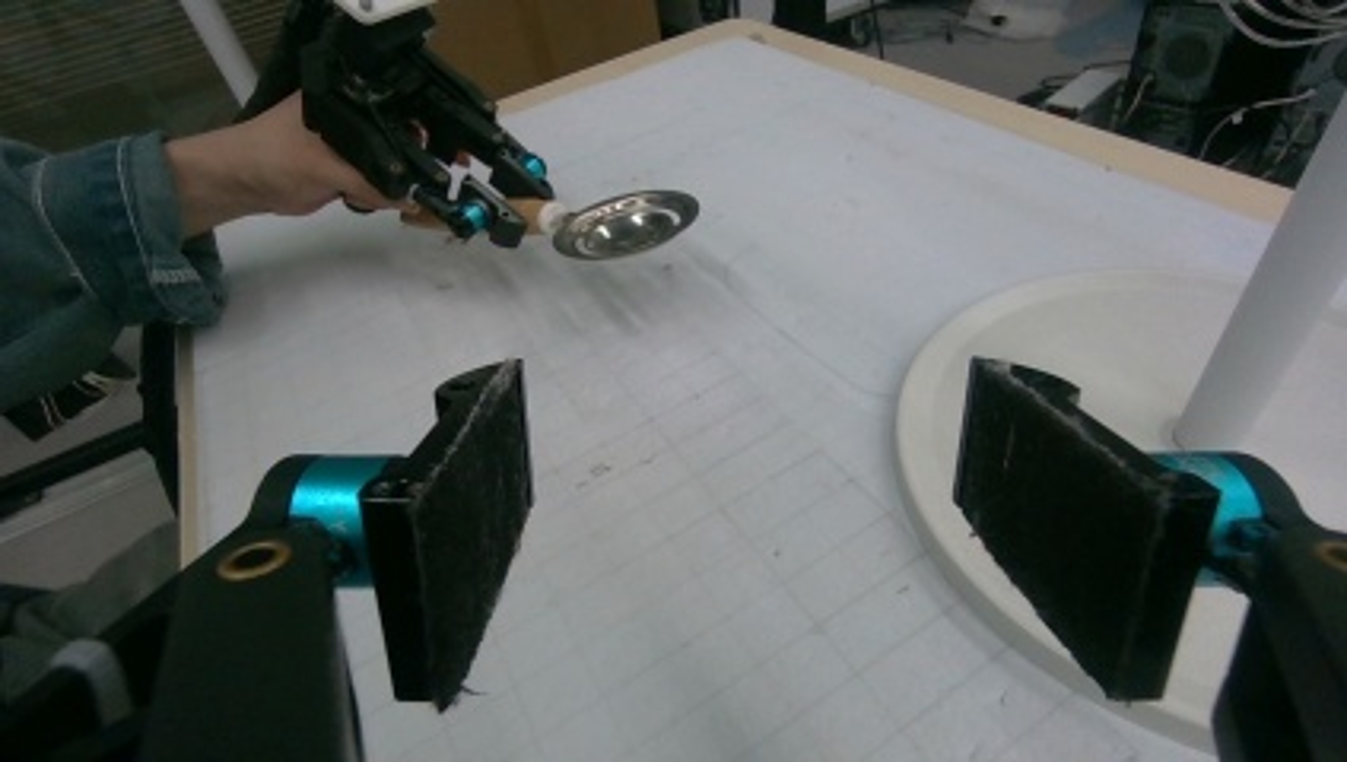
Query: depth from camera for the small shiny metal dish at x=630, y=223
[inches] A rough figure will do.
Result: 13 inches.
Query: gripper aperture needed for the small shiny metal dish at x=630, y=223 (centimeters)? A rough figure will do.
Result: 3 centimeters.
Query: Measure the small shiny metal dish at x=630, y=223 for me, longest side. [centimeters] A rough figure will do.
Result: 7 centimeters.
